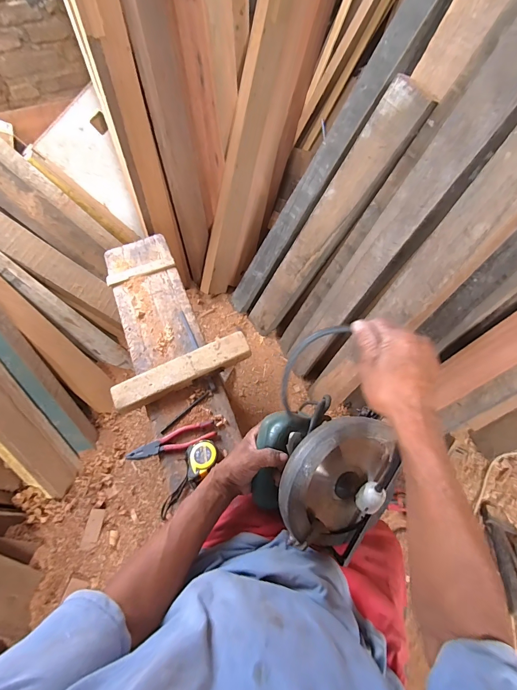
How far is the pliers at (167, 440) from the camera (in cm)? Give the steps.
Edges: (126, 459), (221, 422)
Real size across the view: about 22.0 cm
Size in pixels = sqrt((221 - 126)^2 + (459 - 422)^2) = 102 px
Focal length: about 330 px
Depth = focal length * real size / size in pixels = 330 * 22.0 / 102 = 71.2 cm
